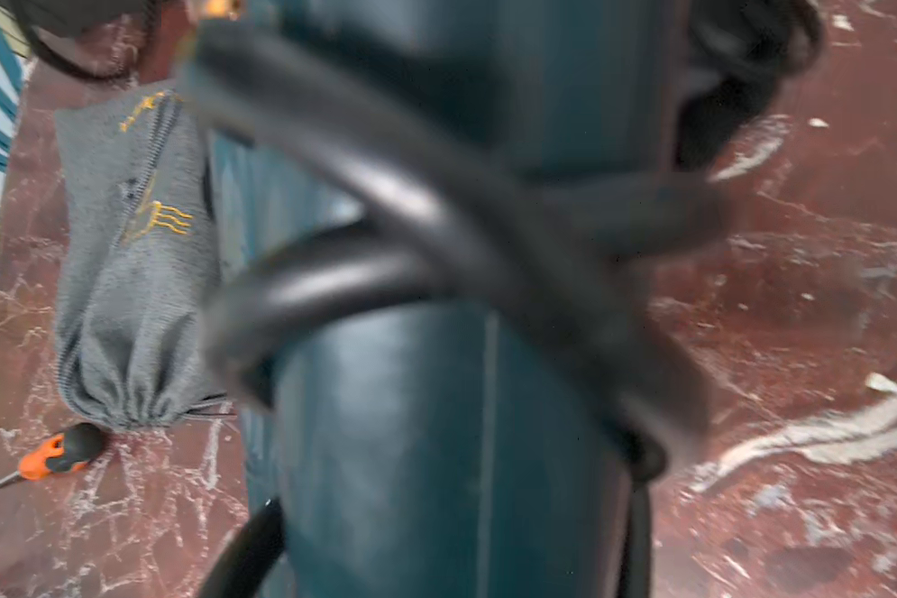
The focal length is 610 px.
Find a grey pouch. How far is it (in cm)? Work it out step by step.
Pixel: (141, 237)
Edges: (134, 90), (136, 428)
Span in pixels = sqrt((136 - 134)^2 + (428 - 90)^2) = 338 px
Actual span ≈ 20.3 cm
Depth = focal length * actual span / span in pixels = 610 * 20.3 / 338 = 36.6 cm
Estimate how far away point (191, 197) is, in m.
0.348
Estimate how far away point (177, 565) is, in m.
0.410
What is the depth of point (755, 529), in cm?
23.9
